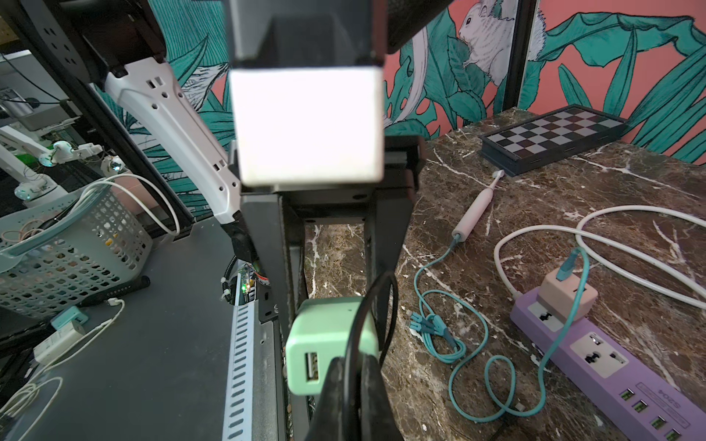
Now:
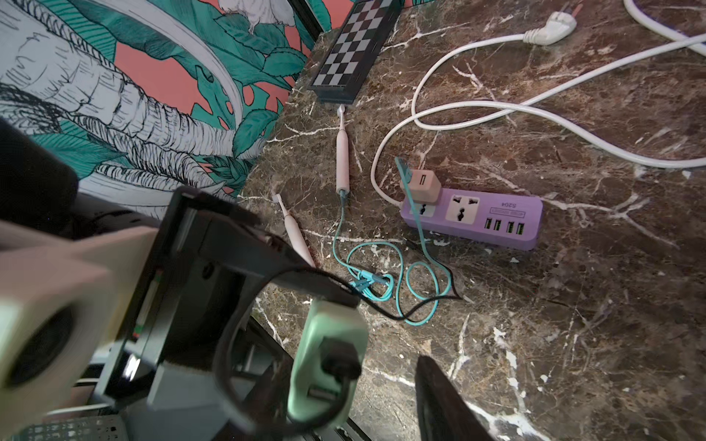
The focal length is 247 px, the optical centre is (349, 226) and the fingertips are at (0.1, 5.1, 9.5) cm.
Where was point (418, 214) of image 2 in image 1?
[537, 316]
